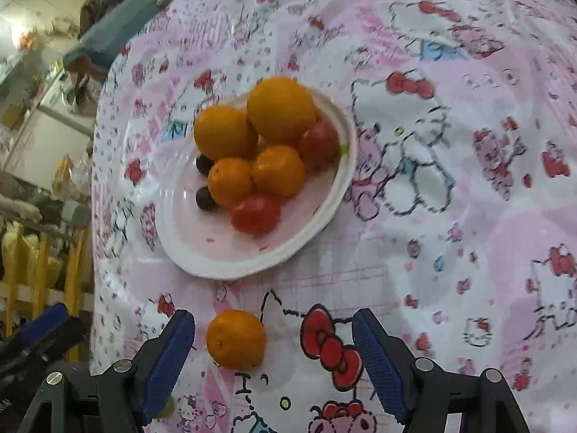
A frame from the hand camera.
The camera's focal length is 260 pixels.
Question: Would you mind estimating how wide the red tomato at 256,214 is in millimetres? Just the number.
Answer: 35

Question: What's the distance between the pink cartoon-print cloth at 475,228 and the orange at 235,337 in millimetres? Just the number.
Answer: 172

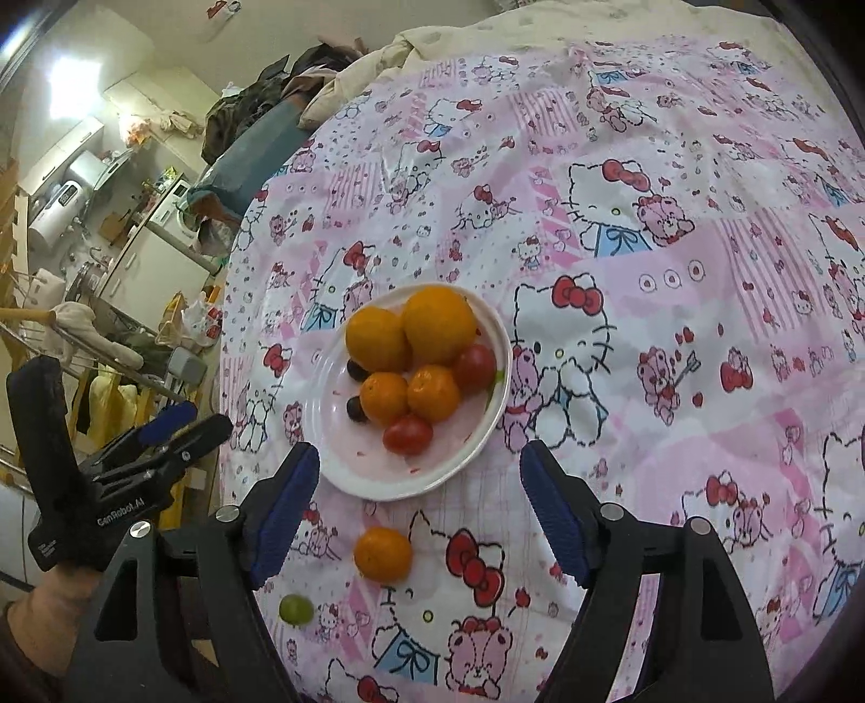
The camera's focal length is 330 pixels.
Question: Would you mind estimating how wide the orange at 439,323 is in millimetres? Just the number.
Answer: 54

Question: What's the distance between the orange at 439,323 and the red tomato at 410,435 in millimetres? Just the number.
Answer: 85

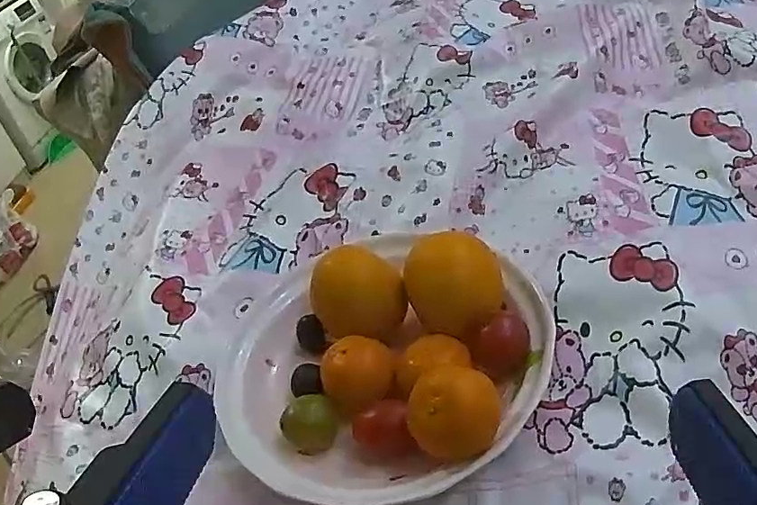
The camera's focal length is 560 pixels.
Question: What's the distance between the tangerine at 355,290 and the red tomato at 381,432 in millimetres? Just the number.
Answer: 86

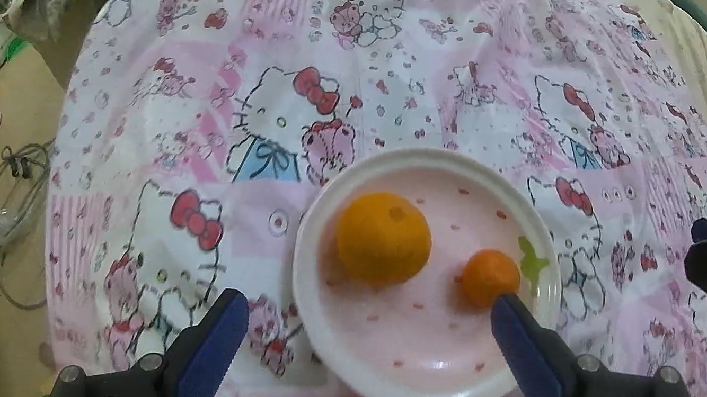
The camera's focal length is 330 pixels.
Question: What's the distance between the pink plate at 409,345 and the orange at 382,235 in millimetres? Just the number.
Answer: 83

